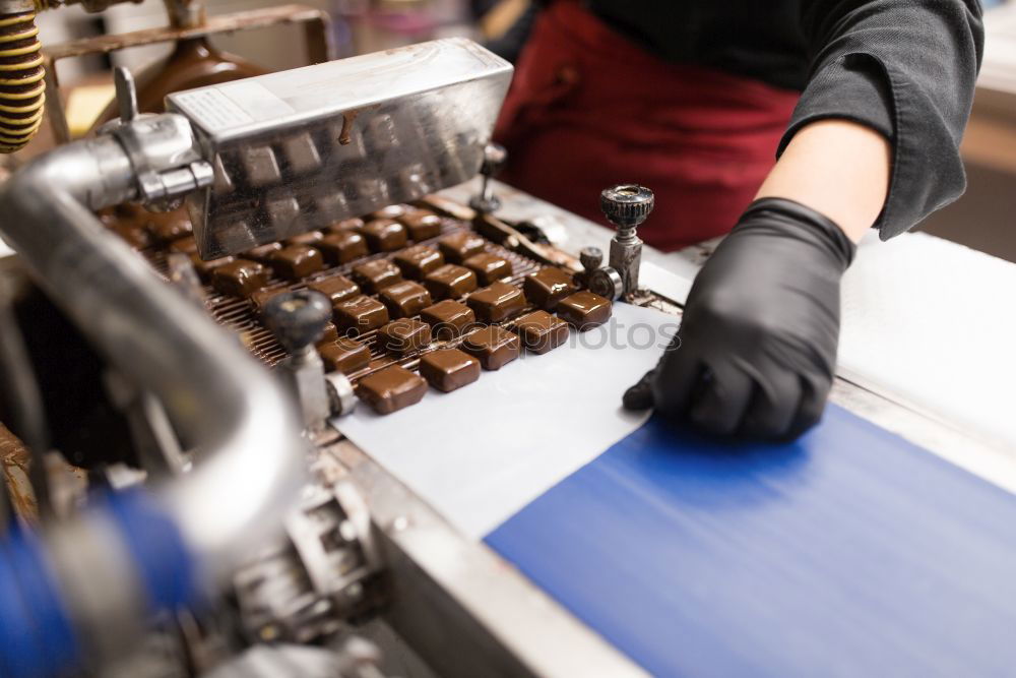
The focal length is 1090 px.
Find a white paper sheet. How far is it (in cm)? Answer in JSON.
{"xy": [516, 423], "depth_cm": 59.1}
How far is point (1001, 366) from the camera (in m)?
0.650
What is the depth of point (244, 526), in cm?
37.7
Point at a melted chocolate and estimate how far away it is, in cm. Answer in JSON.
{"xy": [391, 389], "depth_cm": 59.1}
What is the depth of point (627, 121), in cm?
91.1
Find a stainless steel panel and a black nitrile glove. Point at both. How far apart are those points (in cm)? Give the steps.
Stainless steel panel: pixel (337, 139), depth: about 60.3 cm
Black nitrile glove: pixel (756, 328), depth: about 55.5 cm
Offset in the image plane: about 24.3 cm
Depth offset = 60.3 - 55.5 = 4.8 cm
Distance = sqrt(offset in the image plane^2 + depth offset^2) = sqrt(24.3^2 + 4.8^2) = 24.8 cm
